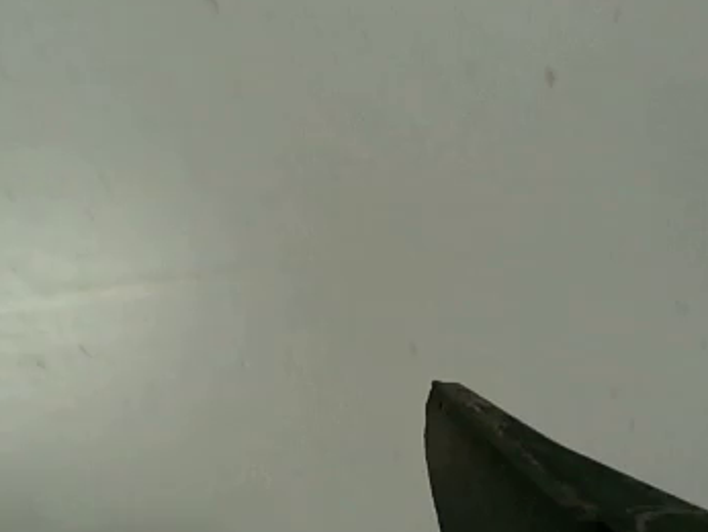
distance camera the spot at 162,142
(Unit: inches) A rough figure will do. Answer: 14 in
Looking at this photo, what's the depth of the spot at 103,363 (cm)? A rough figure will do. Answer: 33 cm
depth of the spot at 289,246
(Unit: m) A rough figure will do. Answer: 0.38 m
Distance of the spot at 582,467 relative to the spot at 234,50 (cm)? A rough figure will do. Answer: 32 cm
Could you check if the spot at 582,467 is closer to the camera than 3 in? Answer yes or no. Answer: no
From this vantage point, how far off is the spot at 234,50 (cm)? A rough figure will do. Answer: 39 cm
